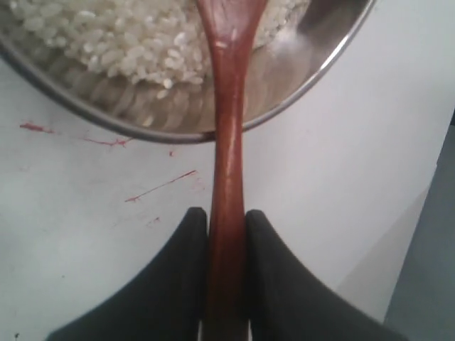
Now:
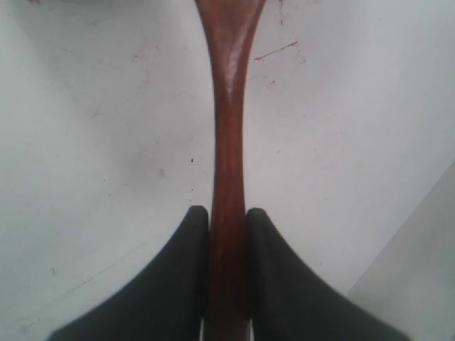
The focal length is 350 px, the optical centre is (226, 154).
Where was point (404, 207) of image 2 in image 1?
hidden
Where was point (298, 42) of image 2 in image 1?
[196, 170]
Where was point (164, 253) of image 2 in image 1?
on the gripper
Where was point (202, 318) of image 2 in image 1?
on the gripper
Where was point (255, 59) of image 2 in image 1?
[127, 200]
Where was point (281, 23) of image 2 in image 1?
[172, 154]
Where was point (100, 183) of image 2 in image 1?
out of view
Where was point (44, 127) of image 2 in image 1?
out of view
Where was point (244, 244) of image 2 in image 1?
on the gripper
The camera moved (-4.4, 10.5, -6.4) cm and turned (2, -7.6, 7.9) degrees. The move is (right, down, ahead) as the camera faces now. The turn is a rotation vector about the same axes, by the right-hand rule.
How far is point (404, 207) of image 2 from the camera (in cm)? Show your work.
Match in image 1: hidden, so can't triangulate
Depth by eye: about 54.0 cm
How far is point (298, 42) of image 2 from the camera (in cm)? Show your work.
Match in image 1: (196, 170)
Lens distortion: small
With the camera's turn undone = (196, 170) rotated by (-2, 7.6, -7.9) degrees = (246, 183)
Shift in y = 183 - 42 = 141 px
Pixels from centre = 183 - 154 = 29 px
Depth = (focal length * move down - pixels from centre * move ahead) / shift = (350 * 10.5 - 29 * (-6.4)) / 141 = (3675 - (-185.6)) / 141 = 3860.6 / 141 = 27.4 cm
